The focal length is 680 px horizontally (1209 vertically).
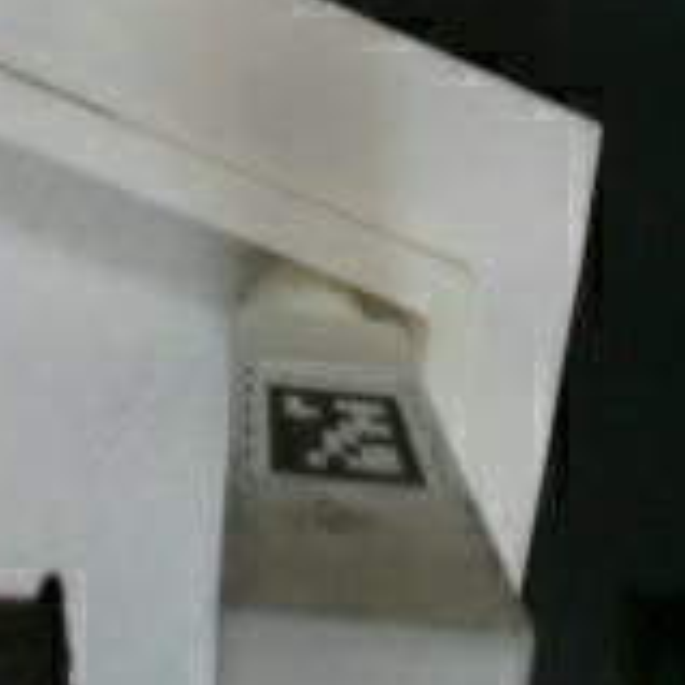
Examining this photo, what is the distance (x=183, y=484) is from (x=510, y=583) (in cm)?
10.1

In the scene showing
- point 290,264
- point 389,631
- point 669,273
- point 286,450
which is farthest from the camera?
point 669,273

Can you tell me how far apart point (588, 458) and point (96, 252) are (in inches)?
4.71

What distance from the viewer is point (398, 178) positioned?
0.13 meters

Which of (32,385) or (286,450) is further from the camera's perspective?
(32,385)

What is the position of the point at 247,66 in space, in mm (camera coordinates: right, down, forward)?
(-17, -28, 120)

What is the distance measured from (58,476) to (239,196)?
0.06 m

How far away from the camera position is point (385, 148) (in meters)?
0.13

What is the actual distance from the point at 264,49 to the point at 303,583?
2.66 inches

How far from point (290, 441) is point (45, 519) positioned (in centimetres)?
8.9

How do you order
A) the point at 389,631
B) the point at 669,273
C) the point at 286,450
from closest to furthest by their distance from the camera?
the point at 389,631, the point at 286,450, the point at 669,273

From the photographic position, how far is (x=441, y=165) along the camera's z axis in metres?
0.13

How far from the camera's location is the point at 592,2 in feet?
0.51

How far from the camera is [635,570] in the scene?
0.18 metres

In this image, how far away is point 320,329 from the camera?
123mm

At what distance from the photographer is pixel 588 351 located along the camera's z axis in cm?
16.8

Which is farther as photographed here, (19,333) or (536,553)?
(536,553)

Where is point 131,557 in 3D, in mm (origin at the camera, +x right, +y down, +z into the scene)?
(-49, 28, 158)

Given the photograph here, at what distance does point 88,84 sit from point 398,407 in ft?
0.21

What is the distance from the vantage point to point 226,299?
5.97 inches

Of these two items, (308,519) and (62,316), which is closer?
(308,519)

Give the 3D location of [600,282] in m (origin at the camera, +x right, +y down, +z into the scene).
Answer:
(0.061, -0.008, 0.165)

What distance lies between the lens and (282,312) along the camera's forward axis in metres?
0.13
